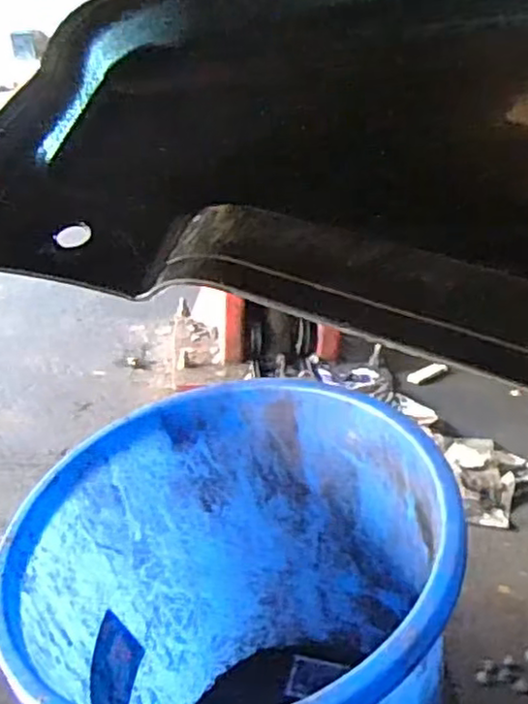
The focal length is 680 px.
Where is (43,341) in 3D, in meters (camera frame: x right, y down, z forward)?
(-0.594, -0.026, 1.798)

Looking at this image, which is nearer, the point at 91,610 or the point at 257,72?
the point at 257,72

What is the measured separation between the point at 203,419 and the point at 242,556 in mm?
222

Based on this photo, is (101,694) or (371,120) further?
(101,694)

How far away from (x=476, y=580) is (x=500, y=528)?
153mm

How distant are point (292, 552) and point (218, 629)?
16.4 cm

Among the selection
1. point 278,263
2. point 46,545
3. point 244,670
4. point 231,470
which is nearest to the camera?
point 278,263

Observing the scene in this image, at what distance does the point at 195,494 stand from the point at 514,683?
0.558 metres

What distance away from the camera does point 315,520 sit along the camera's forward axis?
2.712 ft

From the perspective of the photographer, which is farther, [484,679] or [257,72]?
[484,679]

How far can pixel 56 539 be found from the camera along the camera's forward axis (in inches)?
26.55

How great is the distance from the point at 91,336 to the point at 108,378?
247 mm

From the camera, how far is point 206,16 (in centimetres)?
30.7

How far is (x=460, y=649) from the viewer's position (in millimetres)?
1023

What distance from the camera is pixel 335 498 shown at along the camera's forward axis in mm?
795

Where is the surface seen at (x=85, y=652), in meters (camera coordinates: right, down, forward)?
(-0.186, 0.313, 0.694)

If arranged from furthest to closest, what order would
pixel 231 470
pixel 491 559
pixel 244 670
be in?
pixel 491 559, pixel 244 670, pixel 231 470

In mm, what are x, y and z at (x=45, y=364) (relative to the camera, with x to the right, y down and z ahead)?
(-550, 31, 1677)

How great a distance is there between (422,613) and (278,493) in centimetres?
35.8

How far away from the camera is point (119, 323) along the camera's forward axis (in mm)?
1980

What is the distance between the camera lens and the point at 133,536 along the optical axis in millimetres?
787

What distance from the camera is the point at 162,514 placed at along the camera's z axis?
2.627ft

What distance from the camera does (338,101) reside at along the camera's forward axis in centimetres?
33.6
